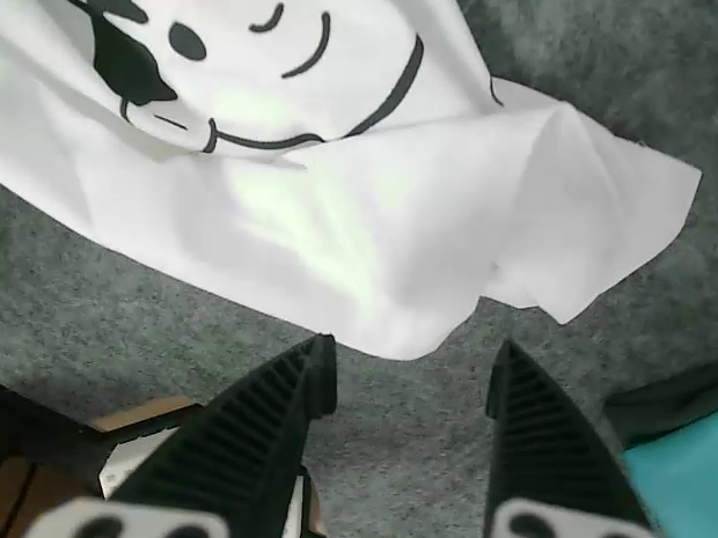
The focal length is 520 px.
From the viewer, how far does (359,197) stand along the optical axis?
0.175 metres

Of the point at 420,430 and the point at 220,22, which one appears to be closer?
the point at 220,22

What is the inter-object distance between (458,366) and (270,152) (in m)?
0.122

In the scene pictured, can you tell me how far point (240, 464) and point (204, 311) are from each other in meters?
0.145

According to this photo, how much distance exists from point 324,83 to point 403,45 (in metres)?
0.027

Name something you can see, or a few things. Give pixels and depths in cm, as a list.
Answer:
- white shirt (336, 208): 17.9 cm

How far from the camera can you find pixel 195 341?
0.235 metres

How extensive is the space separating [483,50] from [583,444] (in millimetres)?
124

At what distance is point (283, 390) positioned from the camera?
0.111m

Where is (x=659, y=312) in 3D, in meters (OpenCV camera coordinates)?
(0.120, 0.018, 0.207)

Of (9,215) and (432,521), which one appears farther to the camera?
(432,521)

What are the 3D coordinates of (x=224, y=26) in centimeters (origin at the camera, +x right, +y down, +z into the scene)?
(-4.1, -7.3, 15.9)

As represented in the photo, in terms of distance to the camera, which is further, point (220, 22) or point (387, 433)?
point (387, 433)

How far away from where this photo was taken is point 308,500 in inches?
11.15

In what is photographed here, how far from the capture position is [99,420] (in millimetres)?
266

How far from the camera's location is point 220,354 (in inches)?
9.33

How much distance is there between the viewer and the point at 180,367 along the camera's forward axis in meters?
0.243

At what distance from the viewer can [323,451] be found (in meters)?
0.261
